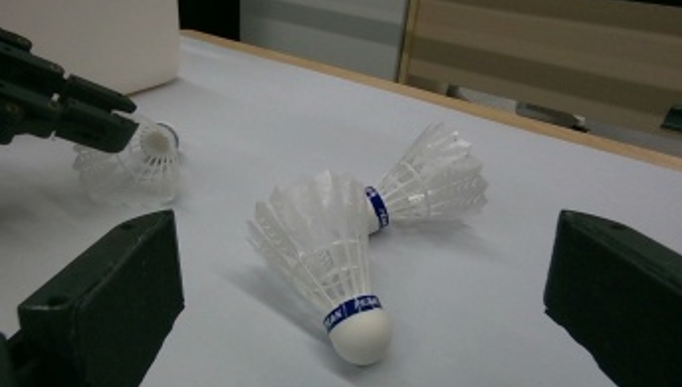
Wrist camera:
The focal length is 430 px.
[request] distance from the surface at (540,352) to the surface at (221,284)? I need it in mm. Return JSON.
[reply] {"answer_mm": 153}
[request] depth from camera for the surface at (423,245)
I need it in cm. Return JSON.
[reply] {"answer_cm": 25.5}
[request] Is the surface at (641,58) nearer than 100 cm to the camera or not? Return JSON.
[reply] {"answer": false}
